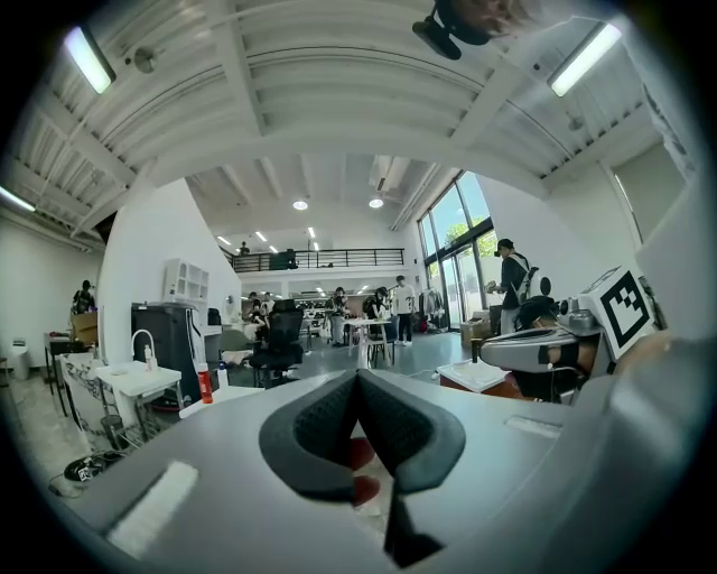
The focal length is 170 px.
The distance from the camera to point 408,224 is 658.0 centimetres.
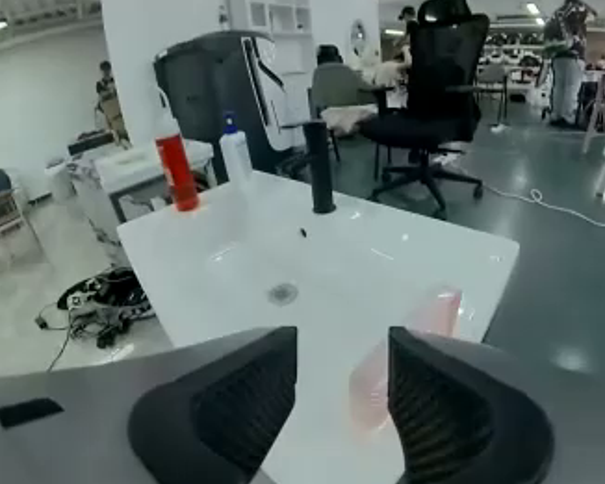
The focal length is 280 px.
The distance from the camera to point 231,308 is 36.9 centimetres.
